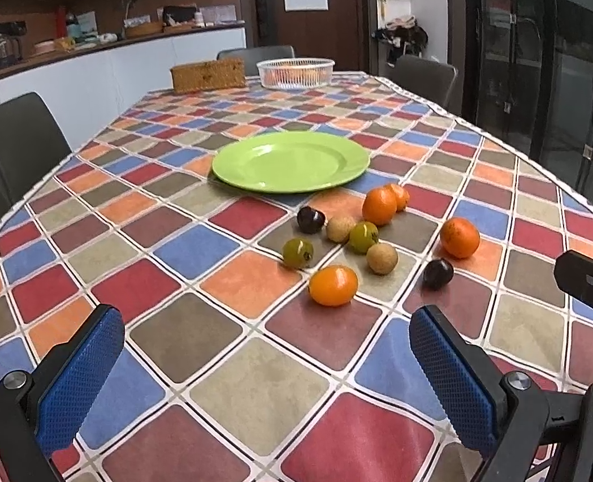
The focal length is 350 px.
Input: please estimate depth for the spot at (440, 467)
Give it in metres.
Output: 0.155
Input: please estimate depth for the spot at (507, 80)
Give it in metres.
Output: 1.491
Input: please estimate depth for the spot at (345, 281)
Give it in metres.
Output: 0.257
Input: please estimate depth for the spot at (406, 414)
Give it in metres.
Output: 0.187
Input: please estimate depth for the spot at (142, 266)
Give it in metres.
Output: 0.312
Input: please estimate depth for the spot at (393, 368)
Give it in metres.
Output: 0.216
